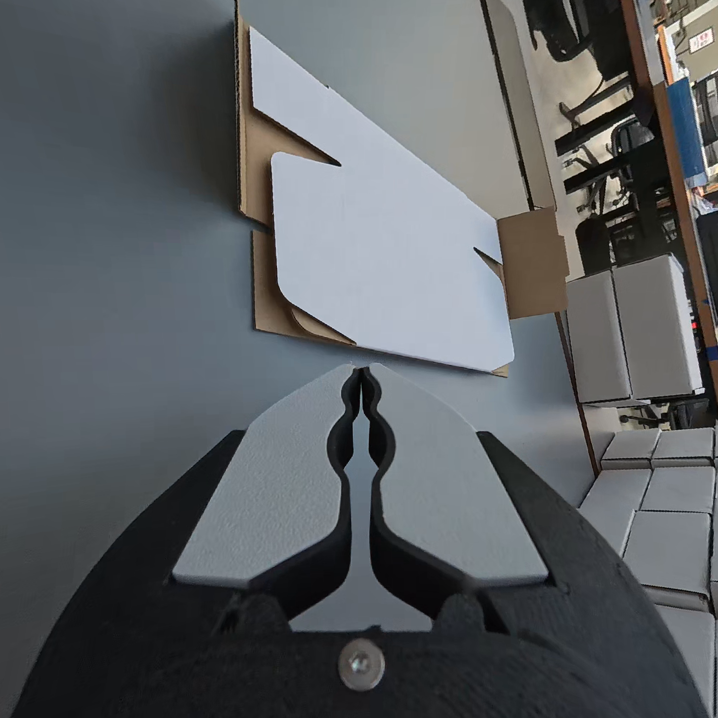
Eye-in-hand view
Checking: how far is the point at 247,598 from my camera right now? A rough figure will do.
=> Approximately 6 cm.
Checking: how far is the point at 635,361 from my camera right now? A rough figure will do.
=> Approximately 44 cm.
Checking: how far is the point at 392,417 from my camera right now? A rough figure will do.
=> Approximately 10 cm.
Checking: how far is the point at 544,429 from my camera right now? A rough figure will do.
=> Approximately 38 cm.
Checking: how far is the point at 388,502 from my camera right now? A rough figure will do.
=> Approximately 7 cm.
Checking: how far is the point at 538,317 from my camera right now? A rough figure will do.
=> Approximately 42 cm.
